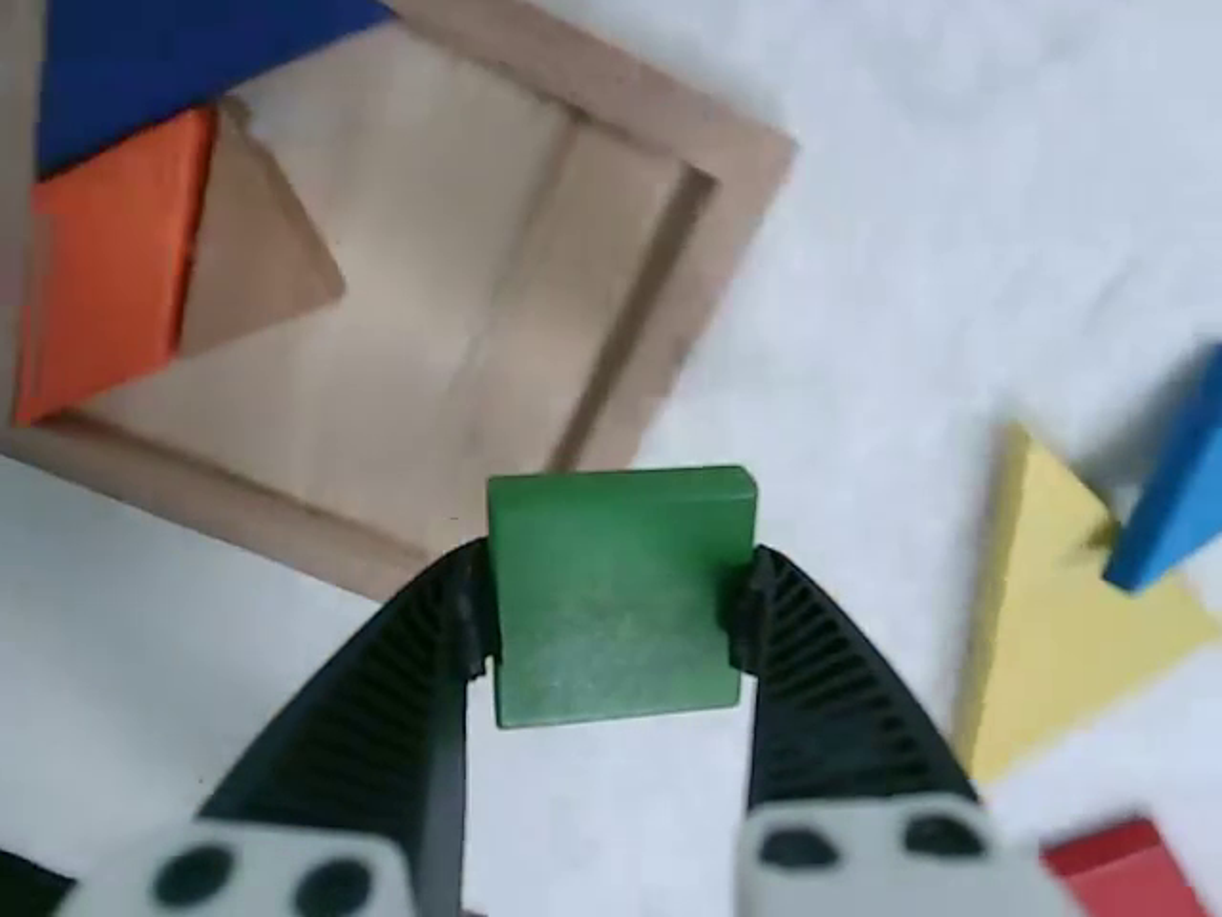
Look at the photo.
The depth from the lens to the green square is 123 mm.
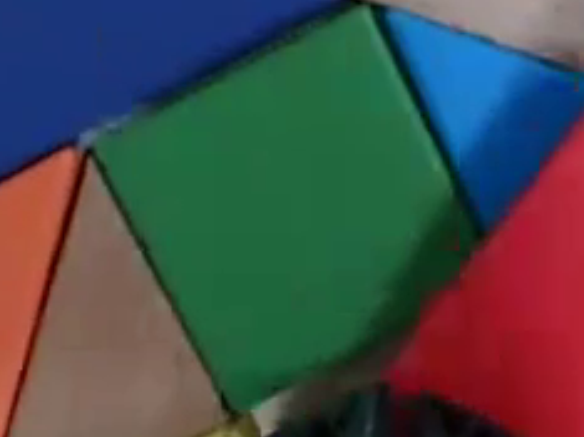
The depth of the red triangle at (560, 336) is 115 mm.
